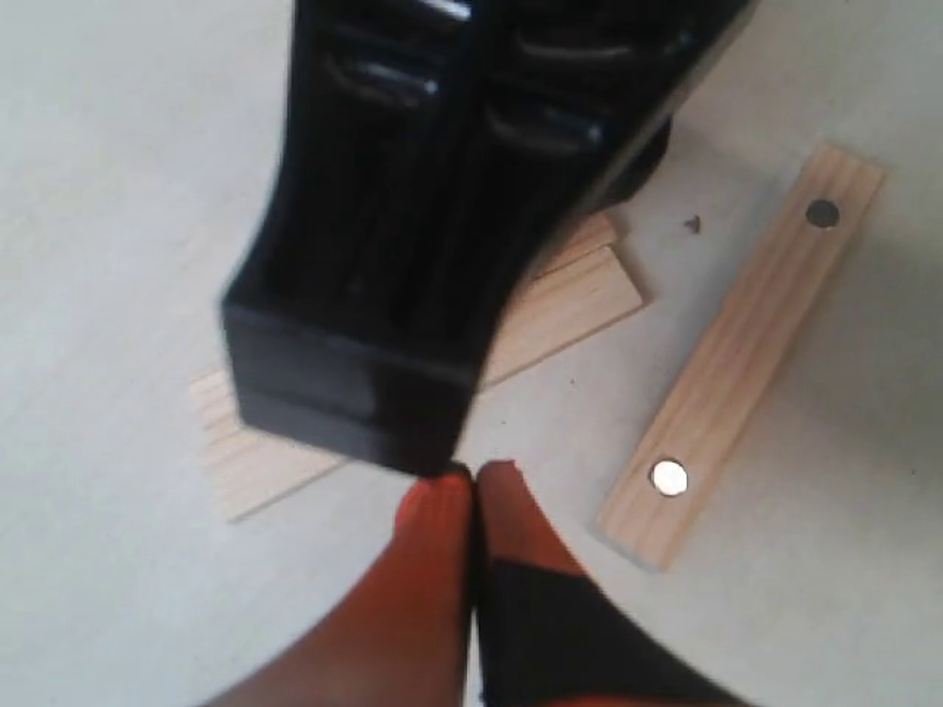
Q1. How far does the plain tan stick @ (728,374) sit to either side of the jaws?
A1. 5.8 cm to the right

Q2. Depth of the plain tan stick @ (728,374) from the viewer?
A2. 16.7 cm

